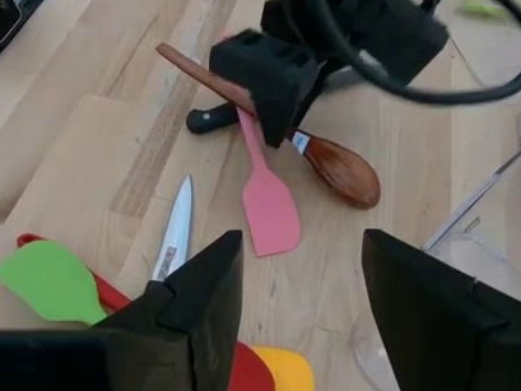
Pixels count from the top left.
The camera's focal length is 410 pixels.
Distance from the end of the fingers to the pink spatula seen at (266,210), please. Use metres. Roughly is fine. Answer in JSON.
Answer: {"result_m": 0.21}
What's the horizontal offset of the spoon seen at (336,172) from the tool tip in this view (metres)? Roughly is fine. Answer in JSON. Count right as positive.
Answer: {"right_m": 0.05}
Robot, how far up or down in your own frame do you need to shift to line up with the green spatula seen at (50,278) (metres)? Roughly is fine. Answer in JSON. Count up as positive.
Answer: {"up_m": -0.10}
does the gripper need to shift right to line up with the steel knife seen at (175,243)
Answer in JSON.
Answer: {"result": false}
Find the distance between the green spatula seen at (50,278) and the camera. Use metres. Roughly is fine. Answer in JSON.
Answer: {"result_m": 0.26}
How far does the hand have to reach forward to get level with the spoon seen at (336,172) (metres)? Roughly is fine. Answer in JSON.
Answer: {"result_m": 0.21}
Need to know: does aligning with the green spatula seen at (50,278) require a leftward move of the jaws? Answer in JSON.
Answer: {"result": true}
